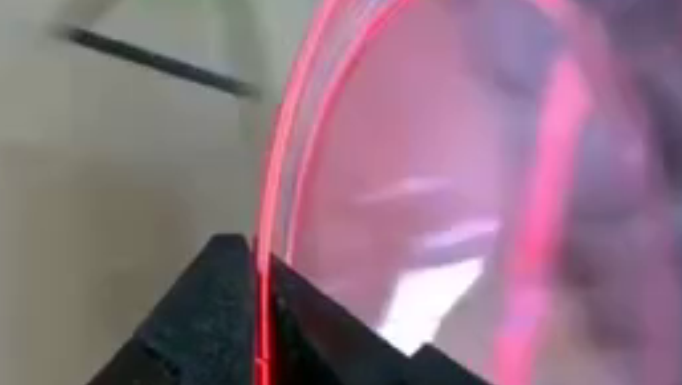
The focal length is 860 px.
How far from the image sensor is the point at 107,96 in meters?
0.488

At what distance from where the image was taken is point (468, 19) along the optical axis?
0.170 meters

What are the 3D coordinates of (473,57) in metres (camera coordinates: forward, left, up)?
(0.171, -0.024, 0.026)

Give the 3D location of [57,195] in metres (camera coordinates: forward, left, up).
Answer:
(0.431, 0.148, -0.002)

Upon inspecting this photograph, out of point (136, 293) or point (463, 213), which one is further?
point (136, 293)

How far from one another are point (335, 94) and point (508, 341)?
2.22 inches

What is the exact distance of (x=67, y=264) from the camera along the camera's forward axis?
1.372 feet

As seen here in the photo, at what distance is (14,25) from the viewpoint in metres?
0.460

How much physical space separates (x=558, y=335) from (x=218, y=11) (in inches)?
18.77

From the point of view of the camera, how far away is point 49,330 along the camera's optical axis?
394 mm

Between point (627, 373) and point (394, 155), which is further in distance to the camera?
point (627, 373)

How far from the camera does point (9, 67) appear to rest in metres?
0.444

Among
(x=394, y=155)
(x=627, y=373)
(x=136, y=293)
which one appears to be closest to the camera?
(x=394, y=155)

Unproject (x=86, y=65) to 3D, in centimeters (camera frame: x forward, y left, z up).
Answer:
(48.9, 15.1, 7.5)

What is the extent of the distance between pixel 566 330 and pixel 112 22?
0.412 metres

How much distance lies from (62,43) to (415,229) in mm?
380

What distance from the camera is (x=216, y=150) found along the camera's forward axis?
0.539 meters

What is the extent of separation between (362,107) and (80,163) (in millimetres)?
334

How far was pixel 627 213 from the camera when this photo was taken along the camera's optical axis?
0.191 m

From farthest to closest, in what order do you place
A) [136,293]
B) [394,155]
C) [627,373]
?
[136,293] → [627,373] → [394,155]

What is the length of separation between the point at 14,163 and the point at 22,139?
0.056 feet

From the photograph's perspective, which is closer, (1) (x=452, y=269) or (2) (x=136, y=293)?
(1) (x=452, y=269)

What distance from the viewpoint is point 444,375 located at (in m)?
0.072
